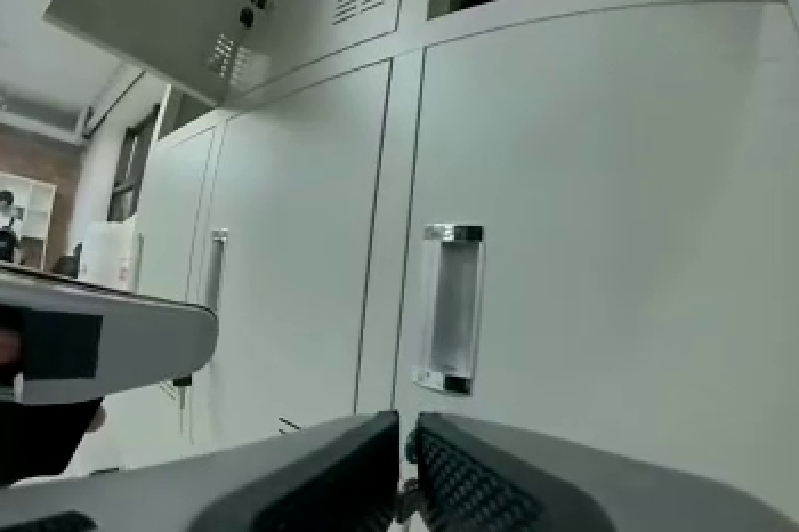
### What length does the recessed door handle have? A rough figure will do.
~11 cm.

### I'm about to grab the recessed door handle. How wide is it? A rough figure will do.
~4 cm.

